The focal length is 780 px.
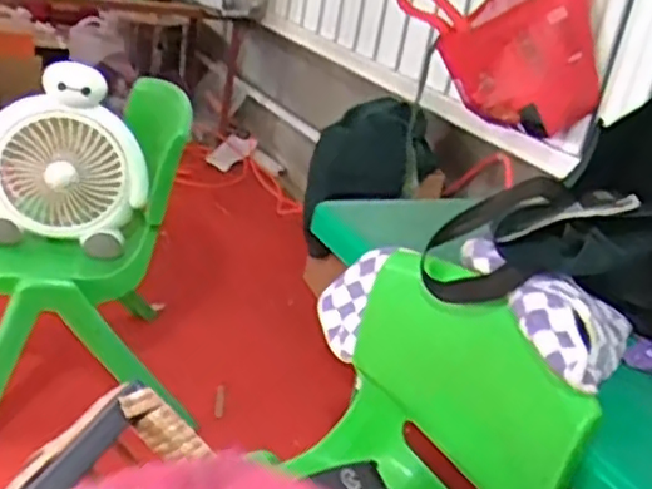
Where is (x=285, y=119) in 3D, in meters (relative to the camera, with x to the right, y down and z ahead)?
(-0.124, -0.380, 2.377)

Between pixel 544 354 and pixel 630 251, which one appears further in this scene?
pixel 630 251

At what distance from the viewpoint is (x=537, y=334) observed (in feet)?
2.095

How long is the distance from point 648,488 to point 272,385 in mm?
834

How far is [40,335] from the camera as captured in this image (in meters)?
1.395

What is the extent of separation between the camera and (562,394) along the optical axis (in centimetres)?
62.0

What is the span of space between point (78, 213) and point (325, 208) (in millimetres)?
469

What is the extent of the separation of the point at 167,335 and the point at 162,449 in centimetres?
114.8

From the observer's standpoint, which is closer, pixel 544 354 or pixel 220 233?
pixel 544 354

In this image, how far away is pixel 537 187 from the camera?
718 mm

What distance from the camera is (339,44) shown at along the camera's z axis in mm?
2106

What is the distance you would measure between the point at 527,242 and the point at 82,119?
28.22 inches

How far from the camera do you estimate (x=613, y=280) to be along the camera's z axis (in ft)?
2.384

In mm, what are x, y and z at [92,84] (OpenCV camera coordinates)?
(-352, -240, 1169)

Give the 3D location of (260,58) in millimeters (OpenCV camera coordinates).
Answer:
(-228, -645, 2707)

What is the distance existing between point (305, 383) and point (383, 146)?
0.450m

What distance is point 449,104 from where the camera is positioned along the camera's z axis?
1.592 m

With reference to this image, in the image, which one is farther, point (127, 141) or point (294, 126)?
point (294, 126)

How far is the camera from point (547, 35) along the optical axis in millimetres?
1310

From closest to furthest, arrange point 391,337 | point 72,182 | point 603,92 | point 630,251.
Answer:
point 630,251, point 391,337, point 72,182, point 603,92

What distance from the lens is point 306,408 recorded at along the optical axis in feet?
4.307

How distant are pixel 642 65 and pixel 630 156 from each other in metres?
0.545

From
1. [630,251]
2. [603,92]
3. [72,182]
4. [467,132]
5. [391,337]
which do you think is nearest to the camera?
[630,251]
